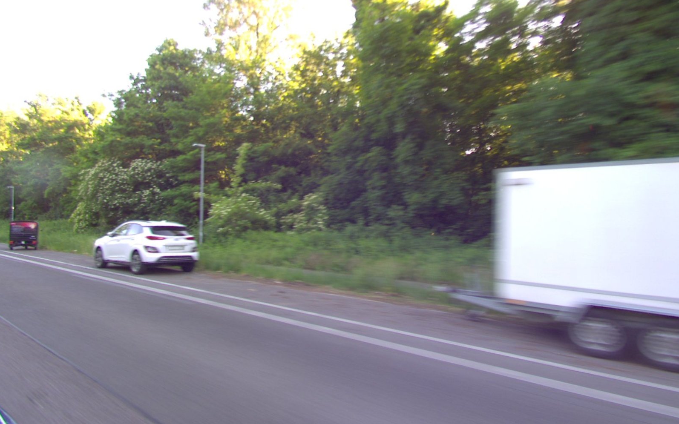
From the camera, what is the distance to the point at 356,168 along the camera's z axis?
19547mm

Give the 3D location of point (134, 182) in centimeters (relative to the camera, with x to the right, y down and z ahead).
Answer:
(-1297, -182, 2694)

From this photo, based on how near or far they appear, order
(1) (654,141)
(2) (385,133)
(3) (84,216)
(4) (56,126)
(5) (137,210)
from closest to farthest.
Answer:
(1) (654,141), (2) (385,133), (5) (137,210), (3) (84,216), (4) (56,126)

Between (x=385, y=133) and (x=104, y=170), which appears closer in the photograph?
(x=385, y=133)

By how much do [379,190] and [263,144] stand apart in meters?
11.7

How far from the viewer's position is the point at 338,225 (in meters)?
20.4

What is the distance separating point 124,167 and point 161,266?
61.7ft

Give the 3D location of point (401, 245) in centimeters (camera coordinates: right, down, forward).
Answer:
(228, 118, 1550)

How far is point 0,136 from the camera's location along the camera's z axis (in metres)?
64.2

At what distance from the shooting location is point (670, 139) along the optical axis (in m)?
8.58

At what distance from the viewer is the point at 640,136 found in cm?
961

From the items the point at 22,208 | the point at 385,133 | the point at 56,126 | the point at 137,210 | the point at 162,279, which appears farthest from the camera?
the point at 22,208

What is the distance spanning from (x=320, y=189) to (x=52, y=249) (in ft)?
49.0

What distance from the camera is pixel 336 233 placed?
17.1m

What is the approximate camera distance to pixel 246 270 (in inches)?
506

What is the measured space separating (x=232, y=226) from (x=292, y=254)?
5825 millimetres

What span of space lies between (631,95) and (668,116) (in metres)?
0.80

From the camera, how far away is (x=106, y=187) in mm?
26539

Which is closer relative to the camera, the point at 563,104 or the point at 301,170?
the point at 563,104

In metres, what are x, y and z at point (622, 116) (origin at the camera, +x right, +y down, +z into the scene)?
(6.17, -2.01, 9.26)

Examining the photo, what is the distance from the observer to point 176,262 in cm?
1262

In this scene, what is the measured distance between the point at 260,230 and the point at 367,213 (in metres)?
5.88

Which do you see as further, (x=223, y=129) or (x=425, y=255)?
(x=223, y=129)
